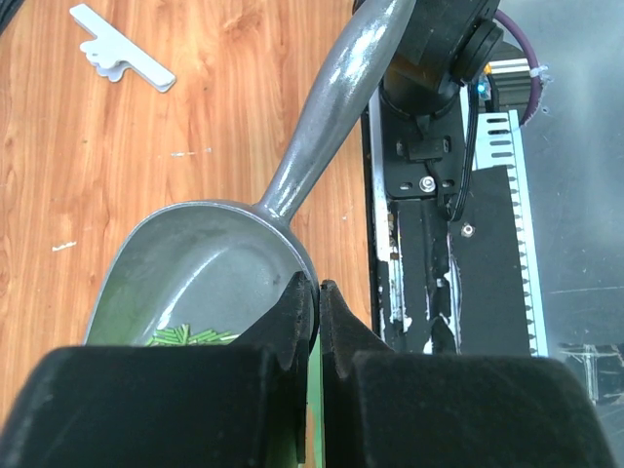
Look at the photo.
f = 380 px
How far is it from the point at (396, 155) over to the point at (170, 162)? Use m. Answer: roughly 0.215 m
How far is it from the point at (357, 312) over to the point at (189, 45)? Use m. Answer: roughly 0.316 m
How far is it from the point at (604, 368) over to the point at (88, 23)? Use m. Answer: roughly 0.576 m
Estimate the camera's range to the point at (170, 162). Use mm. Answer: roughly 369 mm
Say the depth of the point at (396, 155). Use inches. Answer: roughly 13.1 in
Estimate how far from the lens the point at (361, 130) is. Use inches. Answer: roughly 13.8 in
